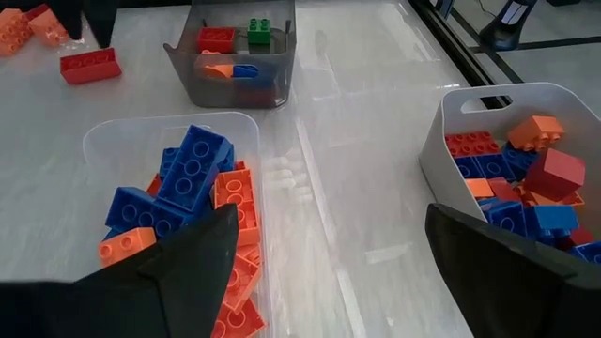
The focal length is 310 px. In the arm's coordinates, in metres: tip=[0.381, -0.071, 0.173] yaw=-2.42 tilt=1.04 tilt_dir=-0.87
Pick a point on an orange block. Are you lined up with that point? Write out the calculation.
Orange block: pixel (126, 244)
Spot straight below the gripper: (306, 328)
Offset right in the image ~ -0.128 m
Offset up in the image ~ 0.037 m
Image right, in the arm's axes = (cos(yaw), sin(yaw)) = (cos(-2.42), sin(-2.42)) = (-0.751, -0.661)
Image up, in the arm's axes = (-sin(yaw), cos(yaw)) = (0.661, -0.751)
Move = offset right * image right + offset up * image up = -0.128 * (-0.751, -0.661) + 0.037 * (0.661, -0.751) = (0.121, 0.057) m
Target = tip + move = (0.381, -0.071) + (0.121, 0.057) = (0.502, -0.014) m
Length of the move = sqrt(0.121**2 + 0.057**2) = 0.134 m
Lined up (within 0.02 m)? 0.134 >= 0.02, so no
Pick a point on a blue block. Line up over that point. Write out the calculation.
Blue block: pixel (186, 186)
Spot straight below the gripper: (306, 328)
Offset right in the image ~ -0.099 m
Offset up in the image ~ 0.089 m
Image right, in the arm's axes = (cos(yaw), sin(yaw)) = (cos(-2.42), sin(-2.42)) = (-0.751, -0.661)
Image up, in the arm's axes = (-sin(yaw), cos(yaw)) = (0.661, -0.751)
Move = offset right * image right + offset up * image up = -0.099 * (-0.751, -0.661) + 0.089 * (0.661, -0.751) = (0.133, -0.001) m
Target = tip + move = (0.381, -0.071) + (0.133, -0.001) = (0.514, -0.072) m
Length of the move = sqrt(0.133**2 + (-0.001)**2) = 0.133 m
Already lined up (within 0.02 m)? 0.133 >= 0.02, so no
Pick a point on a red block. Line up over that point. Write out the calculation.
Red block: pixel (92, 66)
Spot straight below the gripper: (306, 328)
Offset right in the image ~ -0.278 m
Offset up in the image ~ 0.297 m
Image right, in the arm's axes = (cos(yaw), sin(yaw)) = (cos(-2.42), sin(-2.42)) = (-0.751, -0.661)
Image up, in the arm's axes = (-sin(yaw), cos(yaw)) = (0.661, -0.751)
Move = offset right * image right + offset up * image up = -0.278 * (-0.751, -0.661) + 0.297 * (0.661, -0.751) = (0.405, -0.039) m
Target = tip + move = (0.381, -0.071) + (0.405, -0.039) = (0.786, -0.110) m
Length of the move = sqrt(0.405**2 + (-0.039)**2) = 0.407 m
Already lined up (within 0.02 m)? 0.407 >= 0.02, so no
